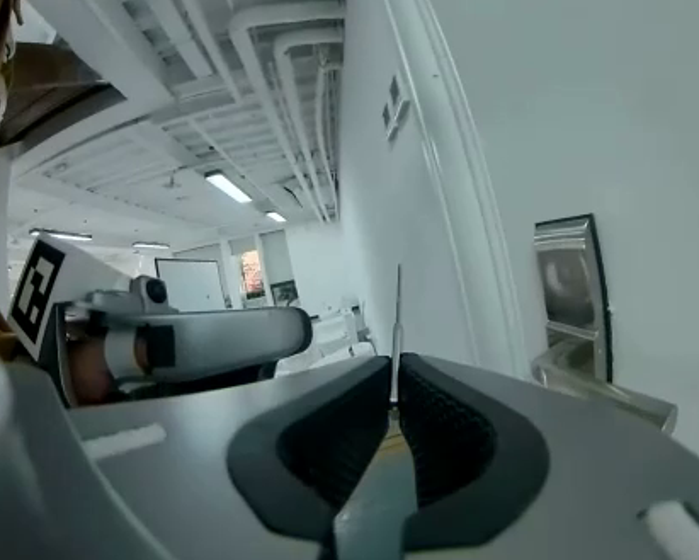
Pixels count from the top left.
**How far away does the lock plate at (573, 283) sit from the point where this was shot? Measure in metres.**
0.174 metres.

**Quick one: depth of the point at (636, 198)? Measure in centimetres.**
10.0 centimetres.

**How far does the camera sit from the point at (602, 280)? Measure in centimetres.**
14.7 centimetres.

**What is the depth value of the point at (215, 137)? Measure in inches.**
78.1 inches.

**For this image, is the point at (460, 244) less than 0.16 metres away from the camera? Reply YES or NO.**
NO.

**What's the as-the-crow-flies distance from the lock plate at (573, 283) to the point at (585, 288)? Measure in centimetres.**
1.3 centimetres.

